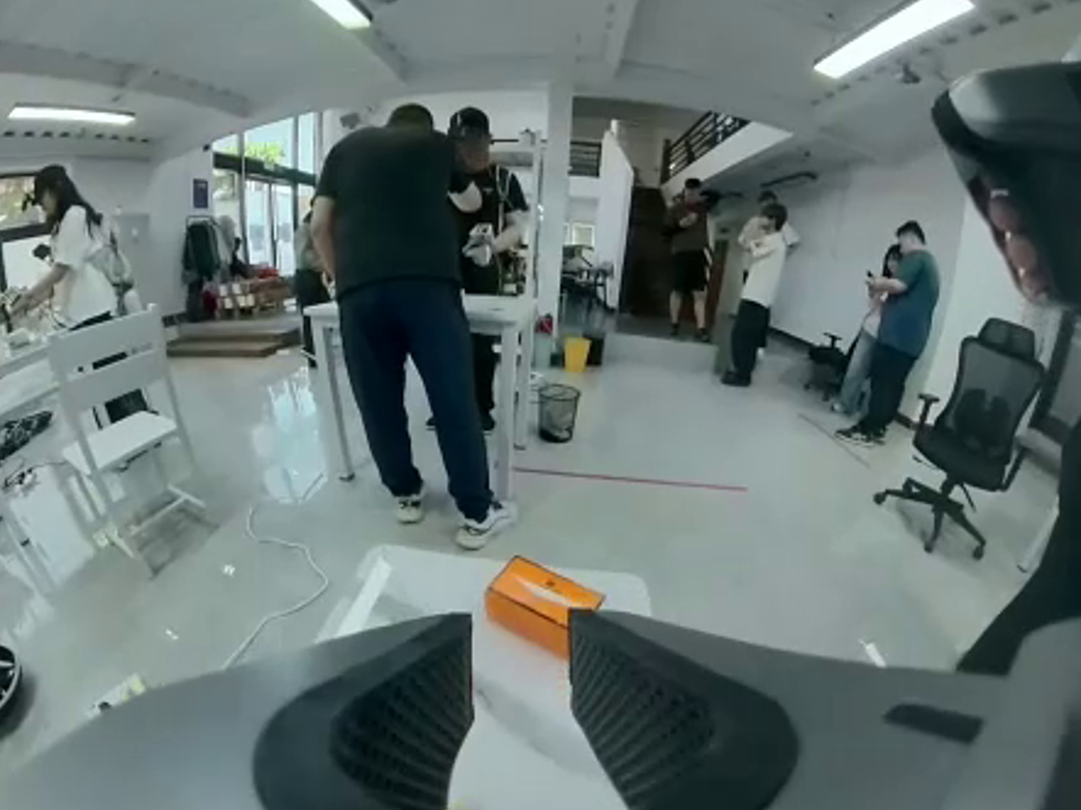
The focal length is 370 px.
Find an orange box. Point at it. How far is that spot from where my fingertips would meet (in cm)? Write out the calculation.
Where the fingertips would meet: at (548, 601), depth: about 11.0 cm
Orange box: at (531, 600), depth: about 48.3 cm
Ahead = object depth - fingertip depth = 48.3 - 11.0 = 37.3 cm
Right of the fingertips: about 0.4 cm
Down from the fingertips: about 18.0 cm
Straight-line distance = sqrt(ahead^2 + right^2 + down^2) = sqrt(37.3^2 + 0.4^2 + 18.0^2) = 41.4 cm
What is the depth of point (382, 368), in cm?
103.3
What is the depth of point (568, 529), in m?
1.395
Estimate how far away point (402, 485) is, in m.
1.267
